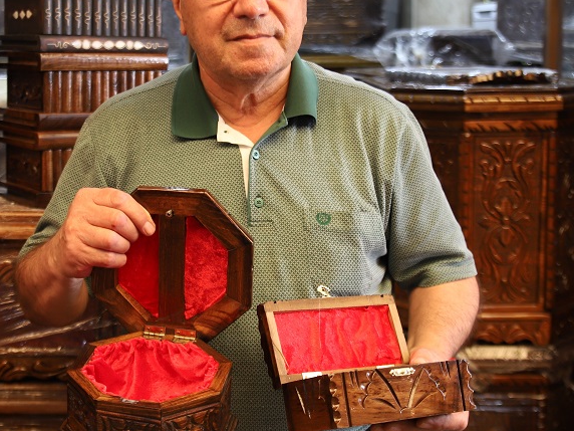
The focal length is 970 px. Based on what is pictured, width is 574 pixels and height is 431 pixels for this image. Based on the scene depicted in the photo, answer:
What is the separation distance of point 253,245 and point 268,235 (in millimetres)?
103

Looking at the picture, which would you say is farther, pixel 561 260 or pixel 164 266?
pixel 561 260

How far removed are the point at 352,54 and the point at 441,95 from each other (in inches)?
40.9

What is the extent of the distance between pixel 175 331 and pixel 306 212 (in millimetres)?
336

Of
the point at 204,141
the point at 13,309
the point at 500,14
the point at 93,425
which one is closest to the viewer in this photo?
the point at 93,425

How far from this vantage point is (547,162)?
3214mm

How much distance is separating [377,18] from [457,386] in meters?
2.74

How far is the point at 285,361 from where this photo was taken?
5.60ft

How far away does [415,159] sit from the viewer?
1956 millimetres

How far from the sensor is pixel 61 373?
10.0 feet

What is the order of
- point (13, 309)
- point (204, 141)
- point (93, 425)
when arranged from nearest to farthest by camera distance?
point (93, 425) < point (204, 141) < point (13, 309)

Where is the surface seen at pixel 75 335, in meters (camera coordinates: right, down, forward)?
(-0.67, 0.38, 3.06)

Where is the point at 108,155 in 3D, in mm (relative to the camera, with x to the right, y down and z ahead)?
(-358, -121, 1936)

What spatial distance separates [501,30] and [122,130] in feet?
9.30

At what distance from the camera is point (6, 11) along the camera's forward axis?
10.2 ft

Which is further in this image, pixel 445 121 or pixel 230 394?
pixel 445 121

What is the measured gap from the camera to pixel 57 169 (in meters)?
3.05

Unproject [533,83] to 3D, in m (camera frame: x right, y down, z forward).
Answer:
(0.80, -0.43, 3.29)

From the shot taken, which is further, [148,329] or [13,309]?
[13,309]

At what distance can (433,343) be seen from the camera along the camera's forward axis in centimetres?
187

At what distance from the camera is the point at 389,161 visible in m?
1.92

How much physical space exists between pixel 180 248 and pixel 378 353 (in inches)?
16.2

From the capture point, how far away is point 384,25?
426 cm
